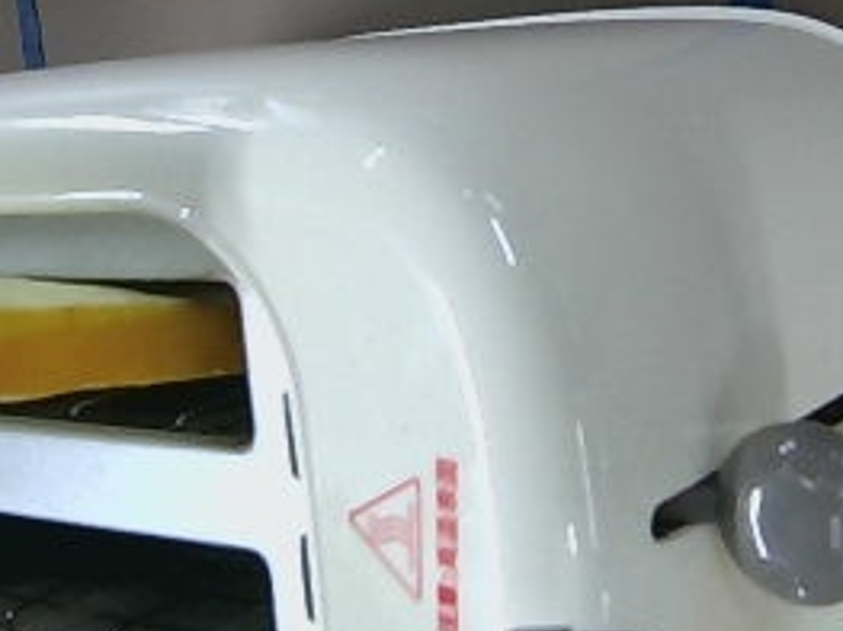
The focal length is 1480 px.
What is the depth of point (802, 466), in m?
0.193
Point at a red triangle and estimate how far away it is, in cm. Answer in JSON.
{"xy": [389, 523], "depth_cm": 20.2}
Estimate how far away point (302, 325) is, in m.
0.205
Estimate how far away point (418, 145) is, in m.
0.194
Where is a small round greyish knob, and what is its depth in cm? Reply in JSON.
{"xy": [802, 523], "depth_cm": 19.3}
